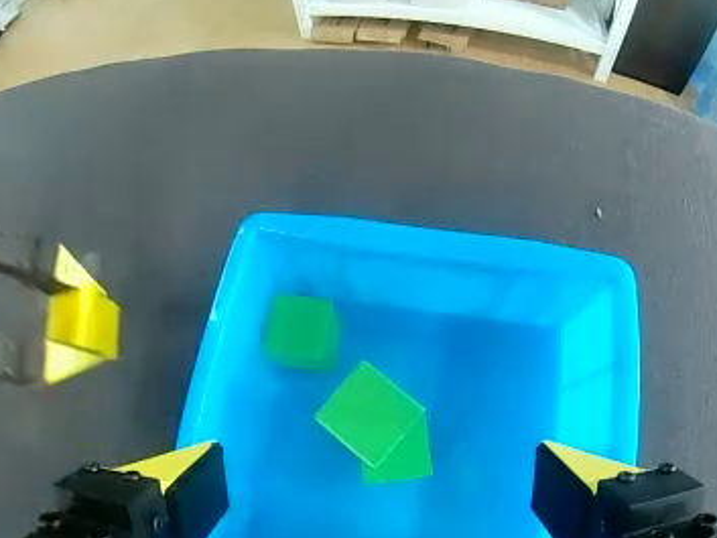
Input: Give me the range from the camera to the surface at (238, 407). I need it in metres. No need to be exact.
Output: About 0.19 m from the camera.
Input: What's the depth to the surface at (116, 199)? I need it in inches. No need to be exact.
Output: Maybe 12 in.
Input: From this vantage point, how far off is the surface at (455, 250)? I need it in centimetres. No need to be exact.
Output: The depth is 16 cm.
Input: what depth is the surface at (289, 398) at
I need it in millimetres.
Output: Around 212 mm.
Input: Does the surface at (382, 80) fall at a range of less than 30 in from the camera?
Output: Yes
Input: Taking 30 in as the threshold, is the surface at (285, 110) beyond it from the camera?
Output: No
